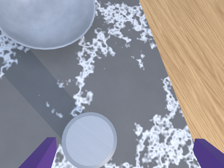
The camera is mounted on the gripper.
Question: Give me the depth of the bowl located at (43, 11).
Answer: The depth is 34 cm.

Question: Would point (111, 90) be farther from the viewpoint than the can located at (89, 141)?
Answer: yes

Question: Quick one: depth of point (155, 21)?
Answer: It's roughly 39 cm from the lens.

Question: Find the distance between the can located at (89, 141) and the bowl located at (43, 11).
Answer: My estimate is 27 cm.

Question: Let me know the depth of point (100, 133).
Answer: Its depth is about 18 cm.

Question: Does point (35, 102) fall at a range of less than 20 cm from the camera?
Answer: no

